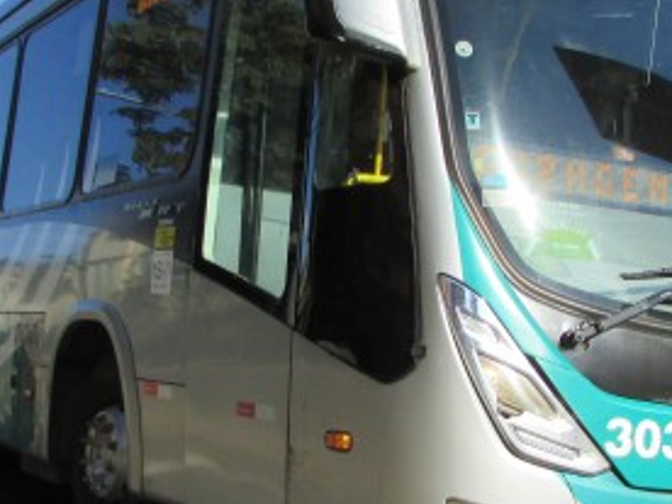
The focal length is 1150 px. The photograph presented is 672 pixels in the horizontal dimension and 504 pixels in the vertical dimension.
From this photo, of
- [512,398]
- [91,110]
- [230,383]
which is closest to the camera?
[512,398]

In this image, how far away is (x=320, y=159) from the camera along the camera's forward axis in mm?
4077

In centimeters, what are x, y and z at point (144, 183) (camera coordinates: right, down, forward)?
(-89, -32, 533)

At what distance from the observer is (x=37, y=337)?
6.38 meters

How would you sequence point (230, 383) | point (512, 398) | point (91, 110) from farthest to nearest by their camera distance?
point (91, 110) → point (230, 383) → point (512, 398)

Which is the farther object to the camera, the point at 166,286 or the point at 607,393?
the point at 166,286

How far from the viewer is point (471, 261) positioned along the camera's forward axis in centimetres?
368

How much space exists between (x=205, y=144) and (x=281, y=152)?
0.64m

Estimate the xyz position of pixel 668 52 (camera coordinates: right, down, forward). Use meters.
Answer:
(1.29, -0.78, 4.44)

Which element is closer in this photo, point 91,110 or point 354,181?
point 354,181

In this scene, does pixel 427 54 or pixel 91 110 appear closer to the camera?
pixel 427 54

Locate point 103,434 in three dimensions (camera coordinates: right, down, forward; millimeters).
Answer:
(-1141, 893, 5658)

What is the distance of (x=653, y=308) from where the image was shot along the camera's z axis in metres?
3.85

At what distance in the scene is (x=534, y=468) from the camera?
11.8 ft

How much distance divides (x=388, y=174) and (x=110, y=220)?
2.20 m

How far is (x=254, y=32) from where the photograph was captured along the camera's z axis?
4.68 m

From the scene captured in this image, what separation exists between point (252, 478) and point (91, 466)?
69.8 inches

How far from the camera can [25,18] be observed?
7.68m

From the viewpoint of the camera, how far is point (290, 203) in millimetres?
4175

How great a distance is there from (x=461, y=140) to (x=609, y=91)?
28.8 inches

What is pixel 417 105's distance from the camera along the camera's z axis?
3846mm

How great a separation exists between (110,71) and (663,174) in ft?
10.1

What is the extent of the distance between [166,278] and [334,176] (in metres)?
1.29
